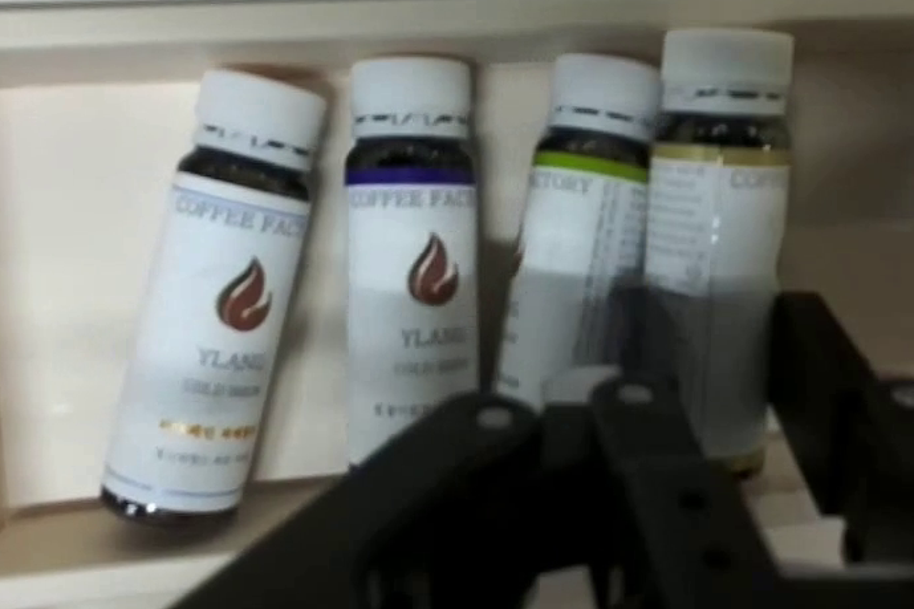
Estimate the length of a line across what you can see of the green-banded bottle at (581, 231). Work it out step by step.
True size ≈ 2.2 cm
Edge pixels: (522, 221), (642, 243)
Apparent size = √((642 − 522)² + (243 − 221)²) = 122 px
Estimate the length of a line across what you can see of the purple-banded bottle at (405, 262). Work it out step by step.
True size ≈ 2.3 cm
Edge pixels: (346, 263), (476, 261)
Apparent size = √((476 − 346)² + (263 − 261)²) = 130 px
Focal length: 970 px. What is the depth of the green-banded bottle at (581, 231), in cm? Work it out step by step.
Distance from the camera = focal length × true size ÷ apparent size = 970 × 2.2 ÷ 122 = 17.5 cm
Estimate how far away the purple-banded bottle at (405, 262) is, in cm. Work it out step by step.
Distance from the camera = focal length × true size ÷ apparent size = 970 × 2.3 ÷ 130 = 17.2 cm
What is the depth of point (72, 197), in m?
0.177
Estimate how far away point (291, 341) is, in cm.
18.6
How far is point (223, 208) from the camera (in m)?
0.168
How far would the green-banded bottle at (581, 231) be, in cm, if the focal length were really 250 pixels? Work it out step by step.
Distance from the camera = focal length × true size ÷ apparent size = 250 × 2.2 ÷ 122 = 4.5 cm
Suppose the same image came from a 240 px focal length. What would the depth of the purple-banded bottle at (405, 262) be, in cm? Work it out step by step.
Distance from the camera = focal length × true size ÷ apparent size = 240 × 2.3 ÷ 130 = 4.2 cm
